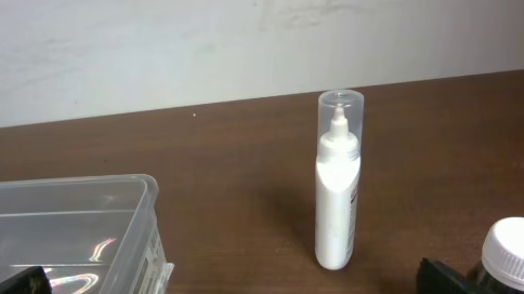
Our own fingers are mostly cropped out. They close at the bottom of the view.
How far laterally do the gripper fingers have to travel to be aligned with the white bottle at (338, 161) (inches)? A rough figure will do.
Answer:
Right: 3 in
How far laterally do the gripper fingers have to travel to be aligned with the dark bottle at (521, 269) (inches)? A rough figure will do.
Answer:
Right: 5 in
How far does the TCP still need to travel forward to reach the level of the white bottle at (338, 161) (inches)? A rough figure will do.
Answer:
6 in
